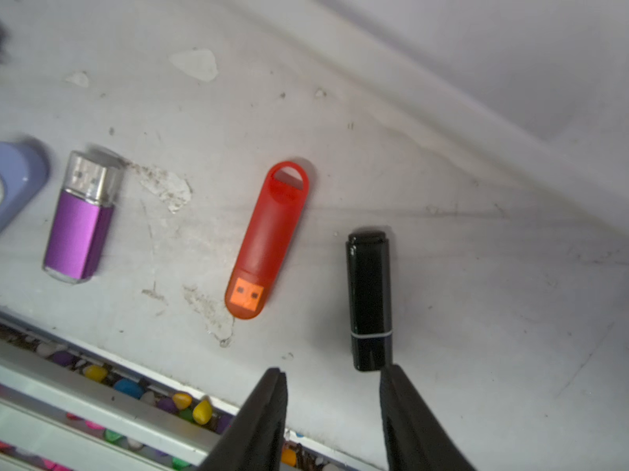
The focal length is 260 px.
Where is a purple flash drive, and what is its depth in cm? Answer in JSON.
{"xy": [93, 175], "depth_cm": 10.2}
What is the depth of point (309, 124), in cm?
10.5
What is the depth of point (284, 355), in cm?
12.4
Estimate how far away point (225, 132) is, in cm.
10.5
